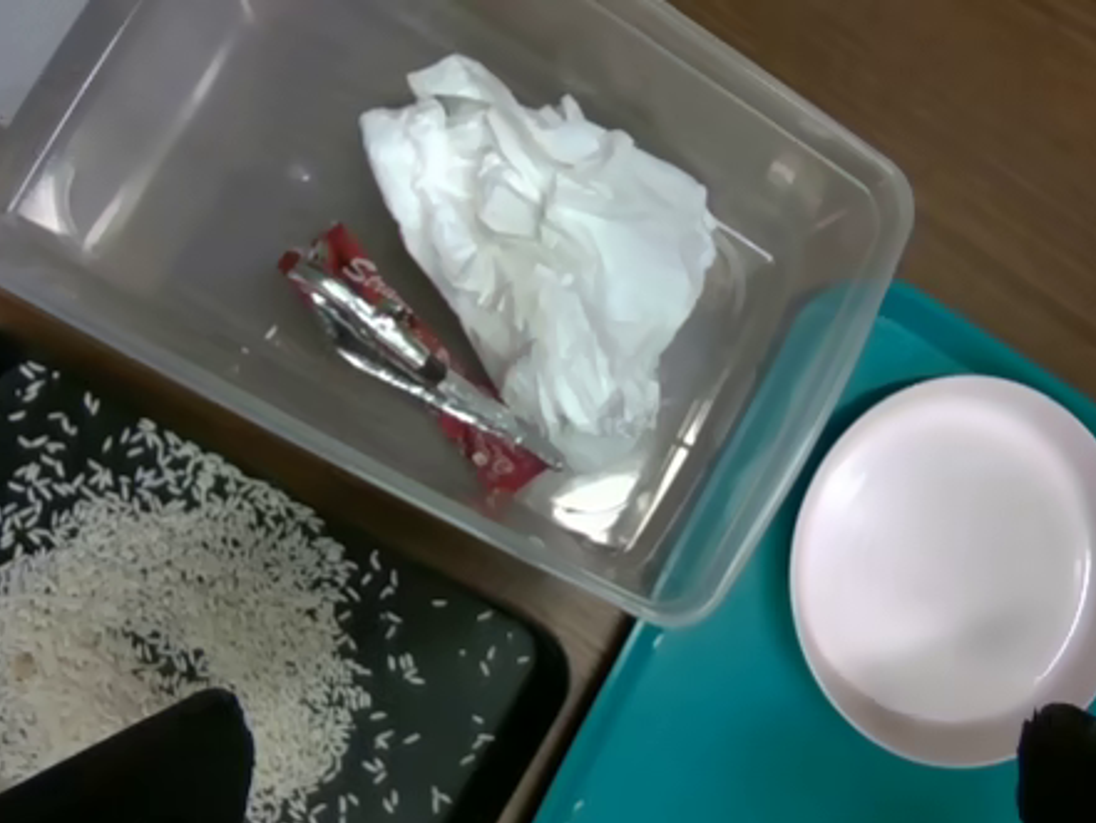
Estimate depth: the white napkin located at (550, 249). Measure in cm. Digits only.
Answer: 31.8
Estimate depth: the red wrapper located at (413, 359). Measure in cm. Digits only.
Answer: 30.1
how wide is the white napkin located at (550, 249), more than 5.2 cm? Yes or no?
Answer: Yes.
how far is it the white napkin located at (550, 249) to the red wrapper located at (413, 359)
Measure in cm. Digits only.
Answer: 6.9
